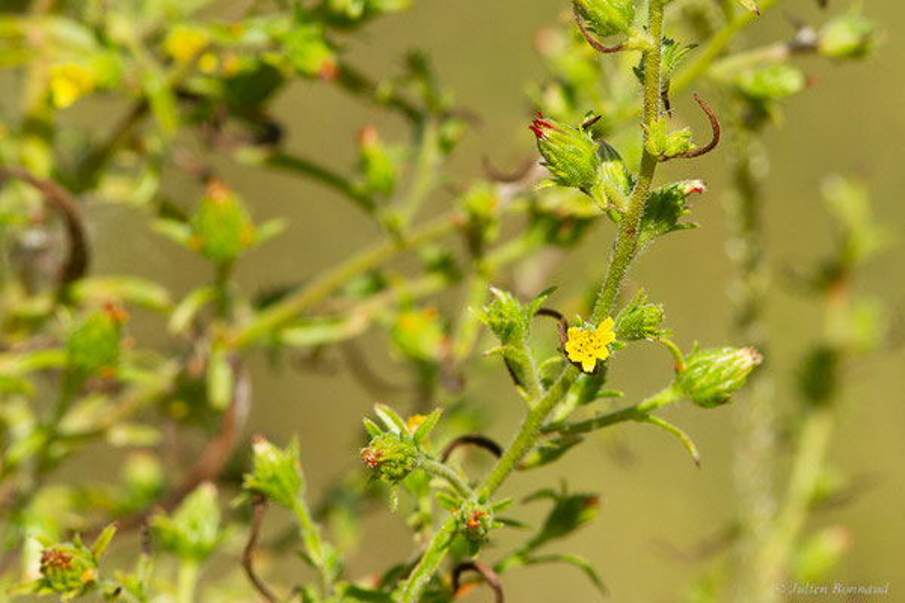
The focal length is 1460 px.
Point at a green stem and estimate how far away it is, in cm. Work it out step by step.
Location: (340, 279)
Opposite edges: (233, 339), (456, 214)
Size in pixels = sqrt((456 - 233)^2 + (339 - 214)^2) = 256 px
Physical size: about 2.9 cm
Distance = focal length * physical size / size in pixels = 1460 * 2.9 / 256 = 16.5 cm
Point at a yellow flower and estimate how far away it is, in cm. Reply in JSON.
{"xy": [590, 344], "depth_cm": 10.8}
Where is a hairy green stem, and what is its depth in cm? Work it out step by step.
Location: (617, 415)
Opposite edges: (542, 431), (681, 395)
Size in pixels = sqrt((681 - 542)^2 + (431 - 395)^2) = 144 px
Physical size: about 1.2 cm
Distance = focal length * physical size / size in pixels = 1460 * 1.2 / 144 = 12.2 cm
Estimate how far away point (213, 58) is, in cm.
16.4
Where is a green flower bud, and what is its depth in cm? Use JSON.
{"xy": [220, 225], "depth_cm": 16.3}
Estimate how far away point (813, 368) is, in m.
0.20
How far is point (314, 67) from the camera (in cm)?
15.4
